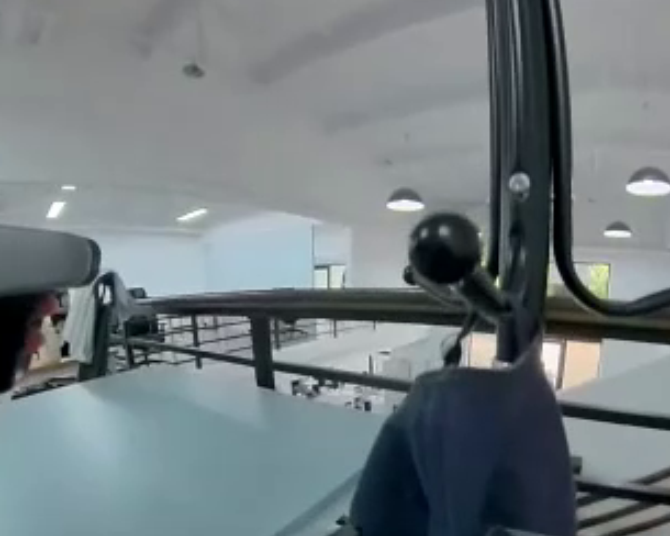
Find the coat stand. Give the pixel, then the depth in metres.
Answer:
[515,80], 0.210 metres

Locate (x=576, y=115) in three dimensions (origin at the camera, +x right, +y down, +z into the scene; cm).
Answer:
(299.4, -226.4, 375.5)

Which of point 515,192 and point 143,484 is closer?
point 515,192

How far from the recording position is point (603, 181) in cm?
467.2

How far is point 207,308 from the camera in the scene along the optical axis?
1.40 metres

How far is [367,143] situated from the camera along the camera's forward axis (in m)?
5.62

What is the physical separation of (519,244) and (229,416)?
2.980 ft

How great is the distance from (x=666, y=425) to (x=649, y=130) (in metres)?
5.00

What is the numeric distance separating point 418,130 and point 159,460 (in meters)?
5.36

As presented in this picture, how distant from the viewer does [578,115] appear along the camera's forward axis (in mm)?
3740

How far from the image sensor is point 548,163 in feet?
0.66

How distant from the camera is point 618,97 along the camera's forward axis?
10.394 feet

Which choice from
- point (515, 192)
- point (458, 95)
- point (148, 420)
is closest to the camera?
point (515, 192)

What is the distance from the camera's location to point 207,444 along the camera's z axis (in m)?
0.69

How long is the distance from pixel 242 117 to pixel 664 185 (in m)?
5.25

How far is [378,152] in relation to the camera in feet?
19.00

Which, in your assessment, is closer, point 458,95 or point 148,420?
point 148,420

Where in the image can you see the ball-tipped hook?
(444, 249)

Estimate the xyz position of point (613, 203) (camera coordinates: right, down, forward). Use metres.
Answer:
(4.835, -1.529, 4.867)
